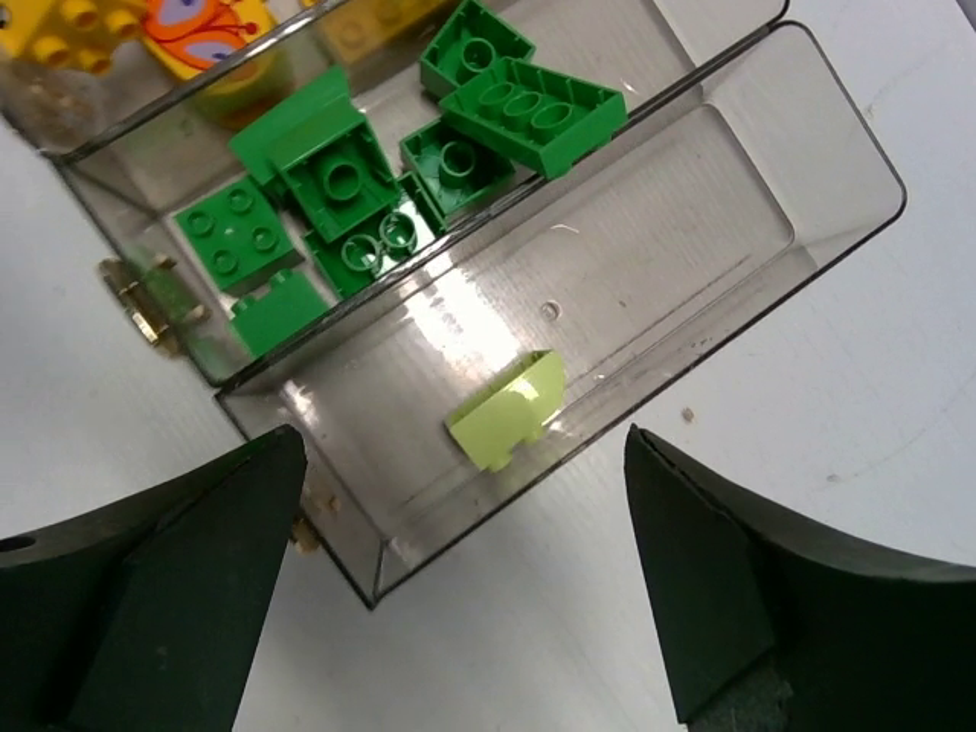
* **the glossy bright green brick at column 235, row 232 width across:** 3.0 cm
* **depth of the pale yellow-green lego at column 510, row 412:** 21.3 cm
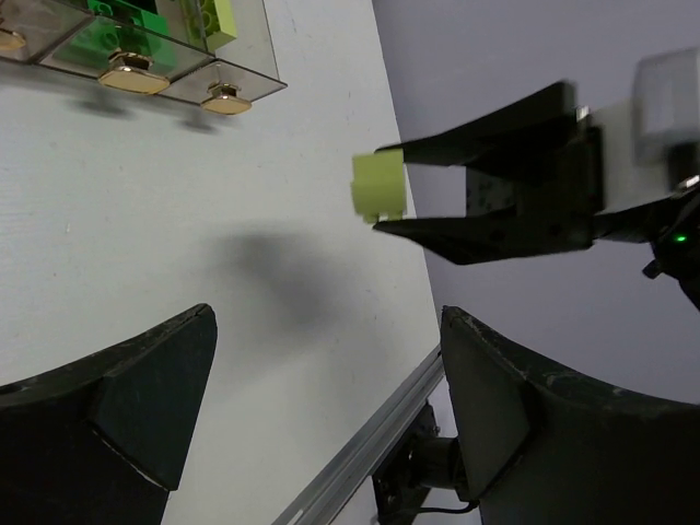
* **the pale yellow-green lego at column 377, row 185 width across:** 3.4 cm
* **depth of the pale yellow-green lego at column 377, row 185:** 26.8 cm
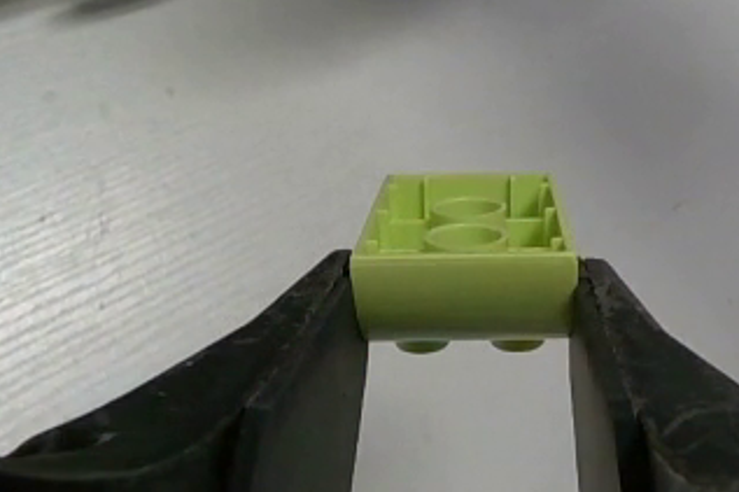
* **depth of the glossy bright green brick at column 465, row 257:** 12.9 cm
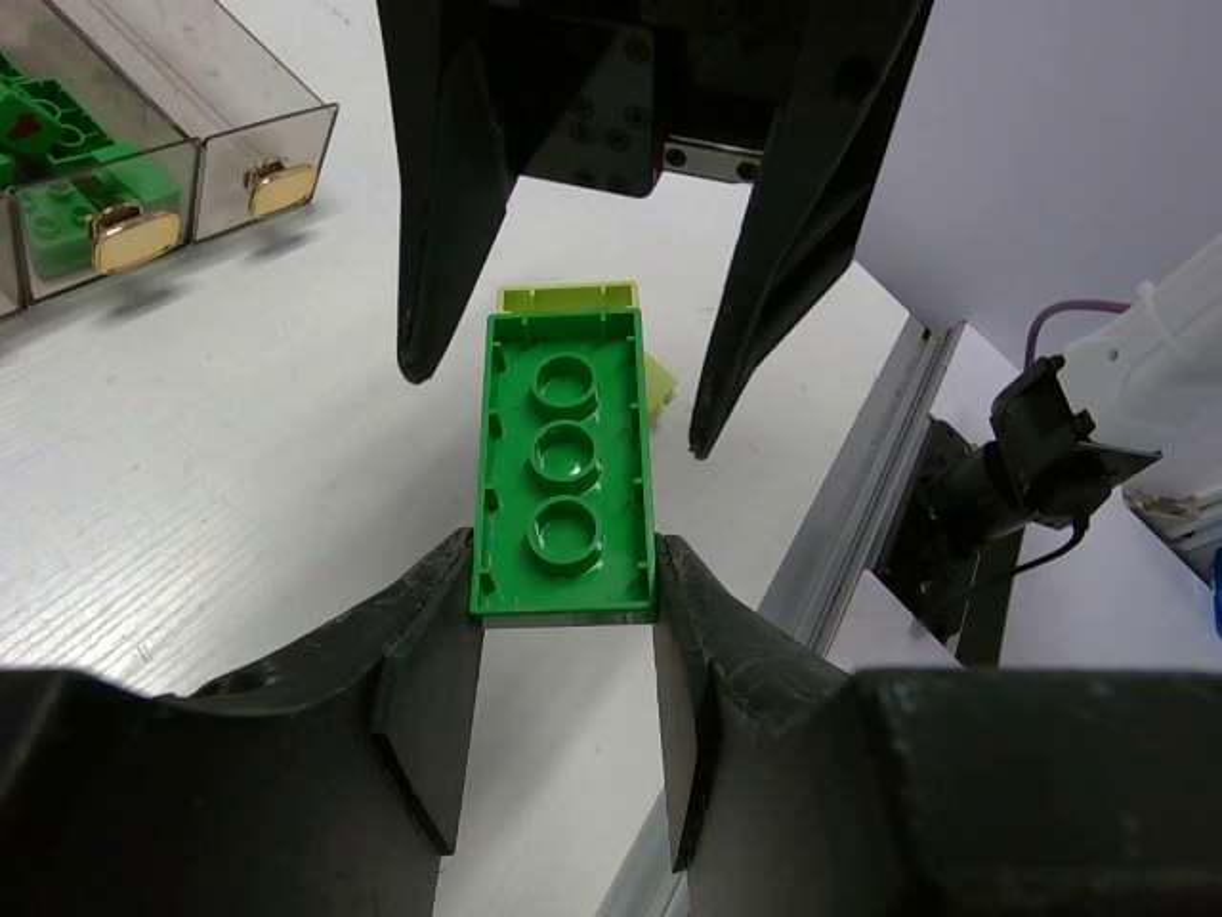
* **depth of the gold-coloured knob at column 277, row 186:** 36.4 cm
